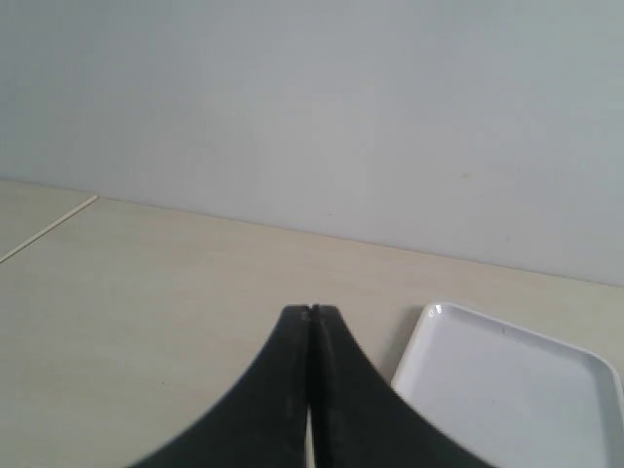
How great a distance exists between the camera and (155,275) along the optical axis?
544 millimetres

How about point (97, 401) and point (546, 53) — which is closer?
point (97, 401)

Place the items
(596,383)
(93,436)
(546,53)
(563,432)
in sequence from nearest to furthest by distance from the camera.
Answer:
(93,436)
(563,432)
(596,383)
(546,53)

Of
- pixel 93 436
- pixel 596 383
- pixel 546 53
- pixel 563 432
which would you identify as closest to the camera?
pixel 93 436

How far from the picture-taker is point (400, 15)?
55.6 centimetres

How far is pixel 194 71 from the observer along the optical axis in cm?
61.3

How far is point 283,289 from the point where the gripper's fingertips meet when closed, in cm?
43.8

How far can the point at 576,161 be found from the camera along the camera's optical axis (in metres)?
0.610

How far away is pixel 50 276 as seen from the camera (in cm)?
51.4

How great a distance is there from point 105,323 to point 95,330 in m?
0.012

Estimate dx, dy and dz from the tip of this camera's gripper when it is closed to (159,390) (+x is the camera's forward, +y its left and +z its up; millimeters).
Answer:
(269, 123, -111)

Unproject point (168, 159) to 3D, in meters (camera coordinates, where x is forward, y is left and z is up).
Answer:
(0.672, 0.198, 0.074)

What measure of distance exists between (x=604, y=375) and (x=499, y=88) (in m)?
0.333

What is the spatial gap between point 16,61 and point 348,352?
0.706m

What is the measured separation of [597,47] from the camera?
54.9 centimetres

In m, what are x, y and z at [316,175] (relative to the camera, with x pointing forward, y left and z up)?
(0.658, -0.009, 0.051)

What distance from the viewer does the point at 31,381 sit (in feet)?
1.246

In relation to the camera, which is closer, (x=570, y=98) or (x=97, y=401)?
(x=97, y=401)

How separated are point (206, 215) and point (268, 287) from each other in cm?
20.4

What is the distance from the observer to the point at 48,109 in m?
0.660

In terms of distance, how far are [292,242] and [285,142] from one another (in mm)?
138

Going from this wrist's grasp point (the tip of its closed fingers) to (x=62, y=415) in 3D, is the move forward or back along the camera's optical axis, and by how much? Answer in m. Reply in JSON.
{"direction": "forward", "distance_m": 0.235}

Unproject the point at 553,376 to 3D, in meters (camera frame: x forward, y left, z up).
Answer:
(0.472, -0.237, -0.160)

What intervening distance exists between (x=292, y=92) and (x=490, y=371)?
0.391 metres

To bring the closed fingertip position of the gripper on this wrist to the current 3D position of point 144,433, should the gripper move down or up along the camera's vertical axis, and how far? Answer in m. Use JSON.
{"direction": "down", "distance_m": 0.128}

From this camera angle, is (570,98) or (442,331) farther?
(570,98)

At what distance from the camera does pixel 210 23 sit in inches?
23.02
